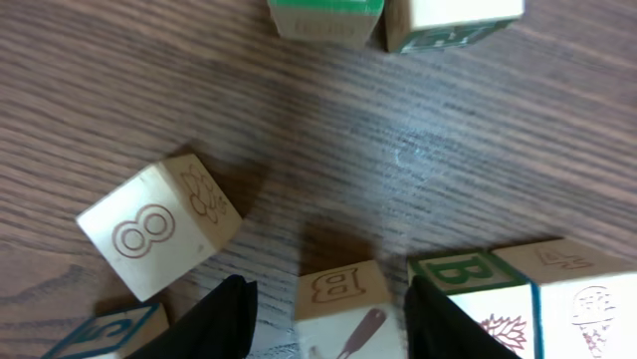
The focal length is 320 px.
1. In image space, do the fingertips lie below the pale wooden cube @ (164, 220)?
yes
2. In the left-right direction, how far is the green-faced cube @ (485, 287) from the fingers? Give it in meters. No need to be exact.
right by 0.05m
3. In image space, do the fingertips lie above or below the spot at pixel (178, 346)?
above
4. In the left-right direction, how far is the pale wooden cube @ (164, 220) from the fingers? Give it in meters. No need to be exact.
left by 0.04m
